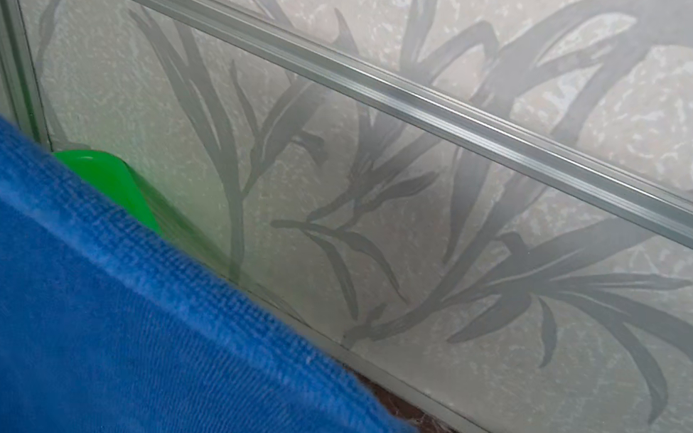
Compute the depth of the surface at (144, 107) in camera coordinates. In centimetres, please. Just the number.
Answer:
69.8
From the camera's viewpoint, is the surface at (527, 146) closer in than the surface at (365, 34)?
Answer:
Yes
I need the depth offset of the surface at (227, 239) relative to the surface at (423, 173), please. In centimetres, please. Just the number.
Answer:
22.9
For this image, determine the depth of the surface at (563, 385). In centimetres, please. Just the number.
Answer:
56.2
I'd like to know the distance between the surface at (365, 34) and the surface at (423, 173). In centimetres, please. Just the number.
Answer:
15.1
Estimate depth: the surface at (583, 397). In centimetres, please. Just the number.
Answer:
55.6
